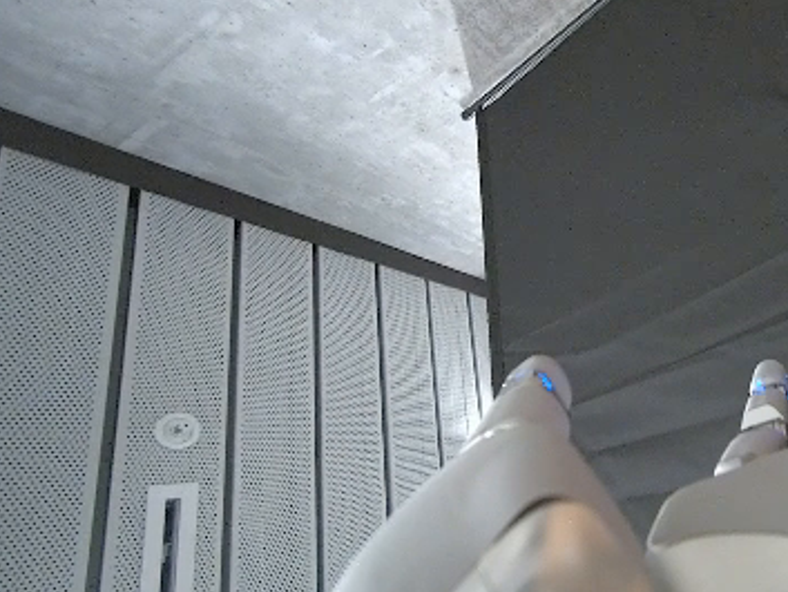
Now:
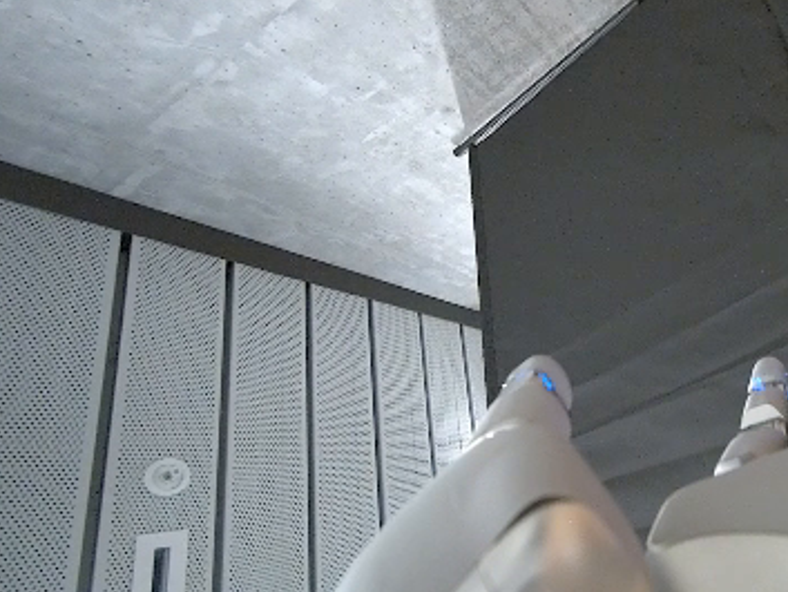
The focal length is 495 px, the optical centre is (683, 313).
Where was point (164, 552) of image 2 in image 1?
[175, 503]
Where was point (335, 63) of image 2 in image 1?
[342, 19]
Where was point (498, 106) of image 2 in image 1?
[507, 68]
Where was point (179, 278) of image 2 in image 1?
[187, 235]
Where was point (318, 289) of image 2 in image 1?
[324, 251]
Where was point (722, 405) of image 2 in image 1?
[725, 375]
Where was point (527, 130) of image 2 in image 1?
[536, 94]
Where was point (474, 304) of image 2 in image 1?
[480, 273]
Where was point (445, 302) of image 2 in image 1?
[452, 270]
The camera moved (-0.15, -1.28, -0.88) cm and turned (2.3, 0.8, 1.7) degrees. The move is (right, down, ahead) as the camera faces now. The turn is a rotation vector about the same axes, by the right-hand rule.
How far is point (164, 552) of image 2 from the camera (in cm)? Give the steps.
Same point in image 1: (175, 503)
Lens distortion: small, but non-square pixels can throw off triangulation
Depth by eye ≈ 101.9 cm
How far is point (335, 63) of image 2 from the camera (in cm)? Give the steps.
Same point in image 1: (342, 19)
Lens distortion: small, but non-square pixels can throw off triangulation
Depth by eye ≈ 101.6 cm
